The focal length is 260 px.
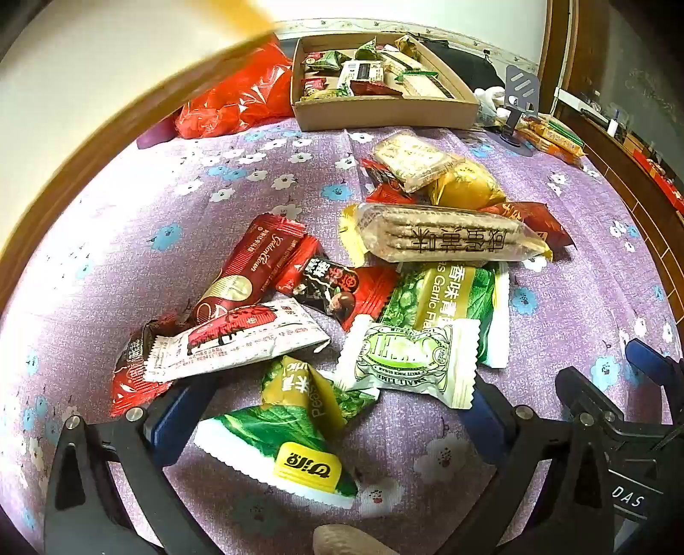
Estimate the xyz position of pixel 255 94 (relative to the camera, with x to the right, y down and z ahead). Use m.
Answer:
(-0.090, -0.226, 0.252)

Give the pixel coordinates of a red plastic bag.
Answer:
(240, 98)

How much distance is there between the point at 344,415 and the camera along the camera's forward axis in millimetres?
87

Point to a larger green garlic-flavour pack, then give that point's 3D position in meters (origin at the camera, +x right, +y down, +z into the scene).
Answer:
(449, 299), at (0.052, 0.008, 0.106)

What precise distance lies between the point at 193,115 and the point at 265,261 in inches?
10.27

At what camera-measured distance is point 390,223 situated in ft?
0.320

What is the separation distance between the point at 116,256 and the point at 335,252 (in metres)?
0.166

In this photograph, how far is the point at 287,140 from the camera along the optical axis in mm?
235

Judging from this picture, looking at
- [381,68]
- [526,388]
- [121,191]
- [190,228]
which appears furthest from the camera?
[381,68]

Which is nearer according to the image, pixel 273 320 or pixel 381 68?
pixel 273 320

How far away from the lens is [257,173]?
0.667 ft

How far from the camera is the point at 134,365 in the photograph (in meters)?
0.092

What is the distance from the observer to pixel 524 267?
5.67 inches

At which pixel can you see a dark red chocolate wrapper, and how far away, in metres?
[252,265], 0.131 metres

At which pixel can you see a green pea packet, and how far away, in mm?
(295, 431), 66 mm

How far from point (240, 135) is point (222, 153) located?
0.125 feet

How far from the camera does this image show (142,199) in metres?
0.192

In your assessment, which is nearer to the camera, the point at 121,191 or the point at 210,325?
the point at 210,325

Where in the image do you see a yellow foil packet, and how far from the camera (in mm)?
(466, 188), 155 mm

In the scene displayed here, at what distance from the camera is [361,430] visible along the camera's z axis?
96 mm

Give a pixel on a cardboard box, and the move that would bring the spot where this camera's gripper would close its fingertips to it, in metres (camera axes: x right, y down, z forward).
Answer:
(385, 113), offset (0.057, -0.204, 0.094)

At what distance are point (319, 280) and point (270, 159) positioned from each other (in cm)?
14.8

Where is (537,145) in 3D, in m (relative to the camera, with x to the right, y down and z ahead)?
(0.314, -0.205, 0.266)
